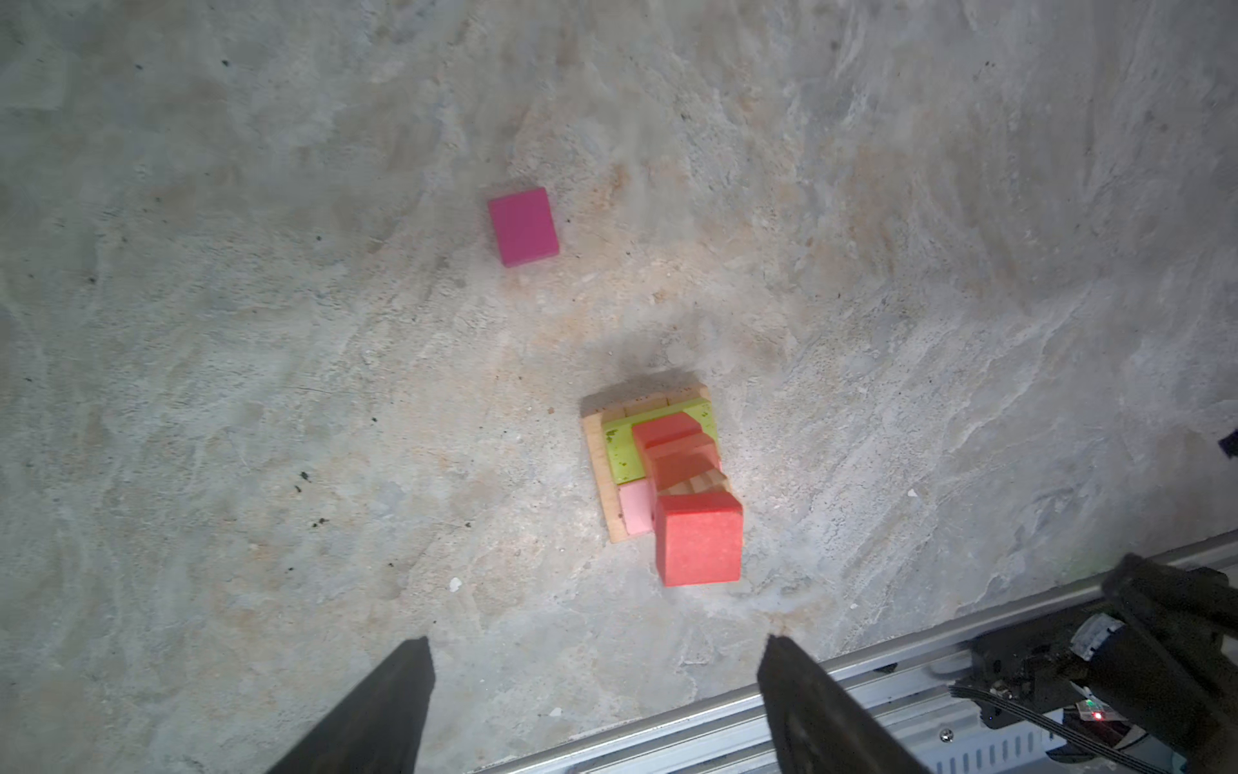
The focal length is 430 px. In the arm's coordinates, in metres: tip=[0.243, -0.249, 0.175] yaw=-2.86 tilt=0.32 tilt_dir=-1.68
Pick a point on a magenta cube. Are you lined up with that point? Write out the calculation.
Magenta cube: pixel (522, 221)
Spot straight below the gripper: (556, 453)
Error right in the picture ≈ -0.017 m
Error up in the picture ≈ 0.118 m
Picture right, in the arm's axes = (cos(yaw), sin(yaw)) = (cos(-2.86), sin(-2.86)) = (-0.961, -0.278)
Picture up, in the arm's axes = (-sin(yaw), cos(yaw)) = (0.278, -0.961)
Move = error right × picture right + error up × picture up = -0.017 × (-0.961, -0.278) + 0.118 × (0.278, -0.961) = (0.049, -0.109) m
Goal = tip + move = (0.243, -0.249) + (0.049, -0.109) = (0.292, -0.358) m
Distance to move = √(0.049² + (-0.109)²) = 0.120 m
Lined up (within 0.02 m)? 0.120 ≥ 0.02, so no
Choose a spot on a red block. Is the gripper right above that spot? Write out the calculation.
Red block: pixel (698, 522)
Spot straight below the gripper: (556, 453)
Error right in the picture ≈ 0.048 m
Error up in the picture ≈ 0.002 m
Picture right, in the arm's axes = (cos(yaw), sin(yaw)) = (cos(-2.86), sin(-2.86)) = (-0.961, -0.278)
Picture up, in the arm's axes = (-sin(yaw), cos(yaw)) = (0.278, -0.961)
Move = error right × picture right + error up × picture up = 0.048 × (-0.961, -0.278) + 0.002 × (0.278, -0.961) = (-0.046, -0.015) m
Goal = tip + move = (0.243, -0.249) + (-0.046, -0.015) = (0.197, -0.264) m
Distance to move = √((-0.046)² + (-0.015)²) = 0.048 m
Lined up (within 0.02 m)? 0.048 ≥ 0.02, so no
